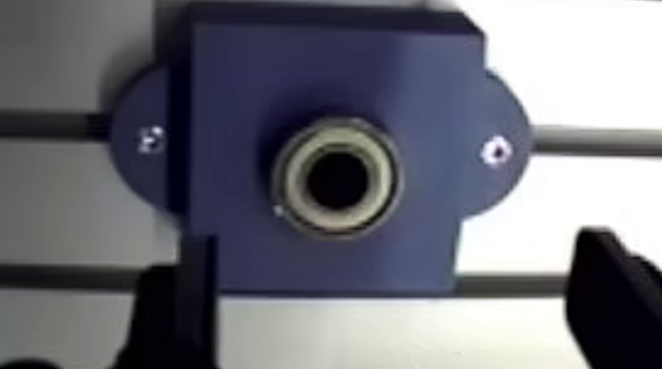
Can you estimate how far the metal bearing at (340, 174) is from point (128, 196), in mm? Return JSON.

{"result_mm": 67}

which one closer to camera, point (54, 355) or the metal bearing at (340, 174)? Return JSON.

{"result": "metal bearing at (340, 174)"}

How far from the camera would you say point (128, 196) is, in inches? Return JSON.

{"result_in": 10.6}

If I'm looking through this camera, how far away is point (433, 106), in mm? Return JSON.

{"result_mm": 241}

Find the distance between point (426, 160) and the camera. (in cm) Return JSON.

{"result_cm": 24.8}

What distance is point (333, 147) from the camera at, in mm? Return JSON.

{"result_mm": 234}

